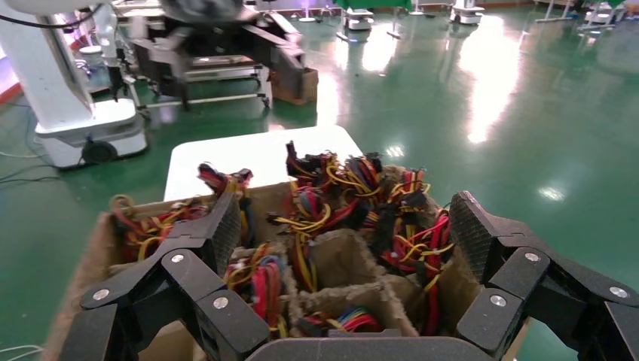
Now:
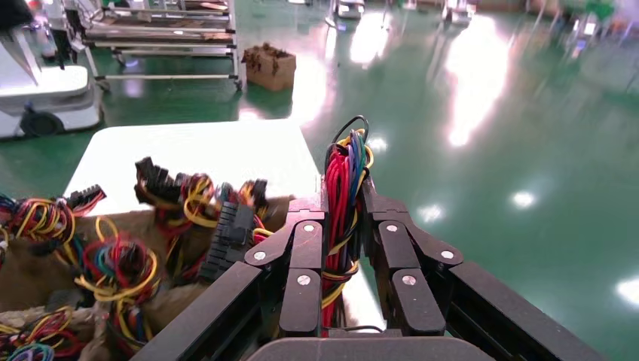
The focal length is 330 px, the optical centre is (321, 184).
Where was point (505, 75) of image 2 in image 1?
[520, 70]
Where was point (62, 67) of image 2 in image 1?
[115, 100]
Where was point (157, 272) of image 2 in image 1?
[327, 212]
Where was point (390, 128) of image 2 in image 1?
[410, 131]
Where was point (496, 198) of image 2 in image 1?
[527, 187]
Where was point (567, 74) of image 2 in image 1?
[584, 62]
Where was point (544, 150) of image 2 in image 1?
[569, 137]
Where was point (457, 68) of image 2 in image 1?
[470, 66]
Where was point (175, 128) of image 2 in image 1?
[239, 139]
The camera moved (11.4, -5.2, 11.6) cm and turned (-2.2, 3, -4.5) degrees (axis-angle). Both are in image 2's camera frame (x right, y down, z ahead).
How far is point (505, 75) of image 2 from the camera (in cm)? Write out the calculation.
In image 1: (520, 70)
Lens distortion: small
Corrected for the turn = (520, 70) rotated by (2.2, -3, 4.5) degrees = (508, 74)
Parallax in x = 508 − 505 = 3 px, too small to triangulate
Depth by eye ≈ 385.5 cm
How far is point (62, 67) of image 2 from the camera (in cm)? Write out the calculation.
In image 1: (115, 100)
Lens distortion: small
Corrected for the turn = (115, 100) rotated by (2.2, -3, 4.5) degrees = (96, 66)
Parallax in x = 96 − 62 = 34 px
Pixels from centre = 96 − 321 = -225 px
Depth = (focal length × move right − pixels from centre × move ahead) / parallax = (330 × 11.4 − (-225) × 11.6) / 34 = (3762 − (-2610)) / 34 = 6372 / 34 = 187.4 cm
